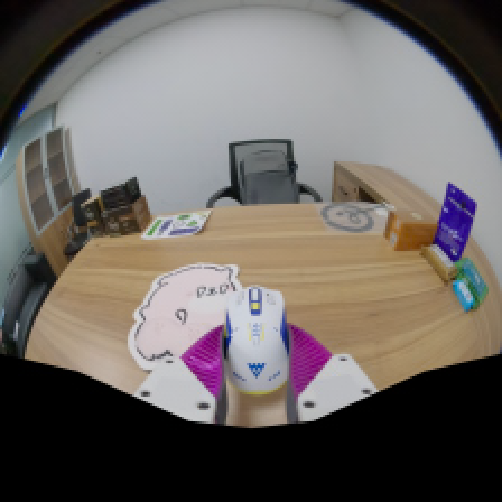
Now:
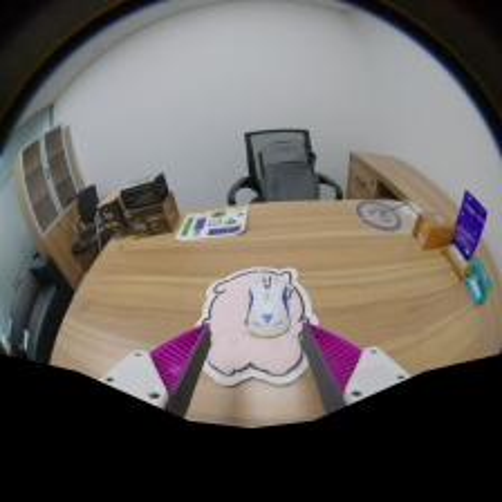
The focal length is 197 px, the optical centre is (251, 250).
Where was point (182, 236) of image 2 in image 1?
[148, 235]
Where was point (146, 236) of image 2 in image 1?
[120, 235]
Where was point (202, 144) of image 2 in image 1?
[191, 154]
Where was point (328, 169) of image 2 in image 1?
[313, 180]
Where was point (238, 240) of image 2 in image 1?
[193, 240]
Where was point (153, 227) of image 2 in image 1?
[125, 227]
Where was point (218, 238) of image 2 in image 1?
[176, 238]
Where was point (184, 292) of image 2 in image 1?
[135, 283]
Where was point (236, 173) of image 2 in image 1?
[219, 183]
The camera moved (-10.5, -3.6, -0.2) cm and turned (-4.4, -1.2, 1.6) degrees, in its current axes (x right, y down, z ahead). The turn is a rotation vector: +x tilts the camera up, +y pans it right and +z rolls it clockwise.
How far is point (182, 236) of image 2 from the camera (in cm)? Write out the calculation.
Same point in image 1: (148, 235)
Lens distortion: too large to triangulate
Depth by eye ~ 53.2 cm
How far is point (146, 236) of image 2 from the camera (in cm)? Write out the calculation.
Same point in image 1: (120, 235)
Lens distortion: too large to triangulate
Depth by eye ~ 56.1 cm
